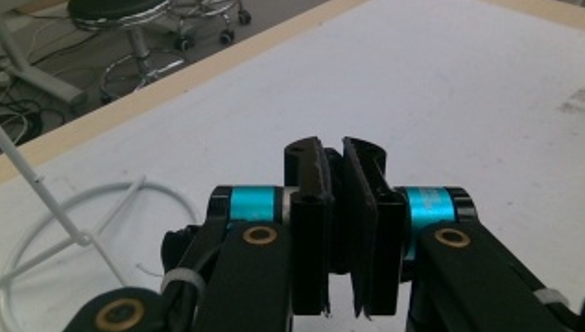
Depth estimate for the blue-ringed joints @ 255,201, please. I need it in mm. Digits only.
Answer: 86
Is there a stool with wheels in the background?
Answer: Yes, there is.
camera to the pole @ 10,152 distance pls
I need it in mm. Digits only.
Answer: 194
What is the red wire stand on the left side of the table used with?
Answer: The wire stand on the left is white, not red, and nothing shows what it is used with.
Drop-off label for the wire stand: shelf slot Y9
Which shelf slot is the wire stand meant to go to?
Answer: Shelf slot Y9
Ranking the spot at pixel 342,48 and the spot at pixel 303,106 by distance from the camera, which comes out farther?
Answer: spot at pixel 342,48
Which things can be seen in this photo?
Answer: Gripper, table, white wire stand, stools, cables
